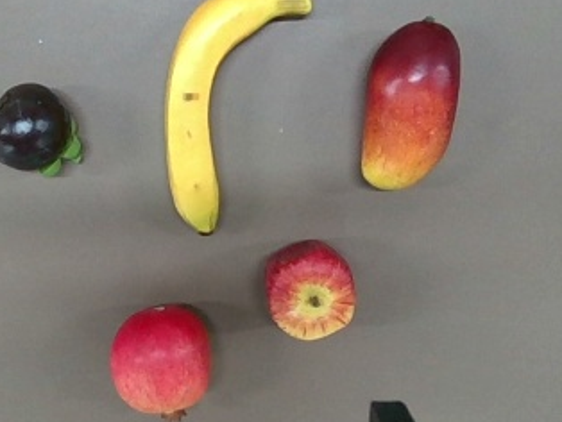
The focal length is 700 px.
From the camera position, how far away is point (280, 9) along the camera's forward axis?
18.83 inches

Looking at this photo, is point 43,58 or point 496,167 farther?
point 496,167

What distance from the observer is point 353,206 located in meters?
0.543

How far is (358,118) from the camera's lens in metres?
0.526

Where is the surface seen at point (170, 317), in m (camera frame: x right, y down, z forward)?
(-0.082, 0.078, 0.512)

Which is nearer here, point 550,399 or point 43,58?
point 43,58

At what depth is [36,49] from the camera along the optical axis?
19.51 inches

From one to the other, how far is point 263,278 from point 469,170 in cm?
17.8

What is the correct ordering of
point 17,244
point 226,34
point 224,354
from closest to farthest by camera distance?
point 226,34, point 17,244, point 224,354

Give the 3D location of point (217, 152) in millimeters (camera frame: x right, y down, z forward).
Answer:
(-49, -45, 525)

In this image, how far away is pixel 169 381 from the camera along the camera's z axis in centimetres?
49.1

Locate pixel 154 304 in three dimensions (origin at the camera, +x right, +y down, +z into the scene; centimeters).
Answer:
(-10.1, 7.4, 55.2)

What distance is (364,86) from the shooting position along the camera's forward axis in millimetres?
521

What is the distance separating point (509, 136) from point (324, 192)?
0.144 meters

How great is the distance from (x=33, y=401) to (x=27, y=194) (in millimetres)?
175

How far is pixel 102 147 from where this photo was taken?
51.8cm

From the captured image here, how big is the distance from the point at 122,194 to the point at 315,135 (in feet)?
0.507

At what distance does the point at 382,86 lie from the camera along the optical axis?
47.6 centimetres

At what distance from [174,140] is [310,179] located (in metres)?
0.112

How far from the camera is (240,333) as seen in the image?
56.3cm

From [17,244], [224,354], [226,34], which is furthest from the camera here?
[224,354]

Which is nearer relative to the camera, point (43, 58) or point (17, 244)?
point (43, 58)

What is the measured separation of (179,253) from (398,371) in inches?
7.88
